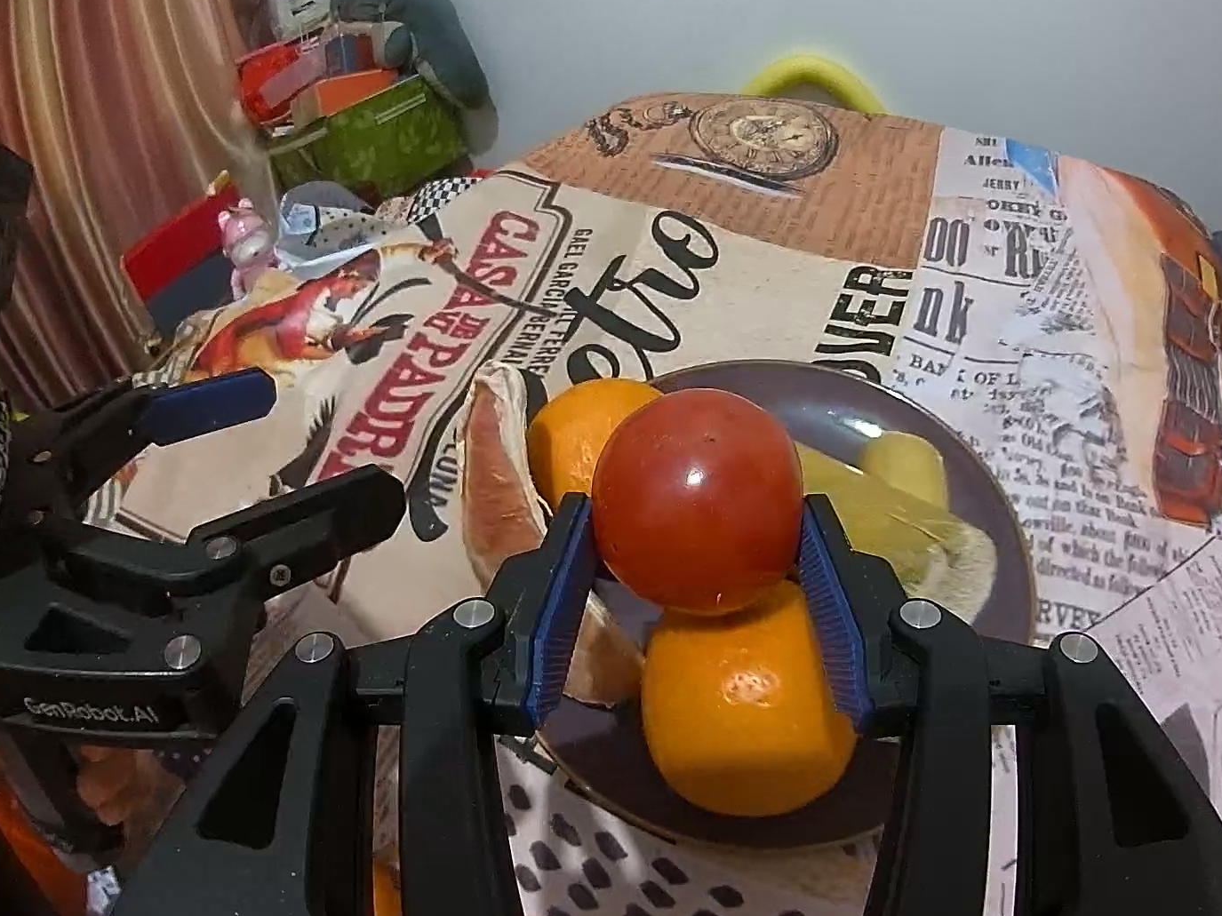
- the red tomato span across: 4 centimetres.
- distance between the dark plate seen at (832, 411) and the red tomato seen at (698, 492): 14 centimetres.
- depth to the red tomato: 10 centimetres.
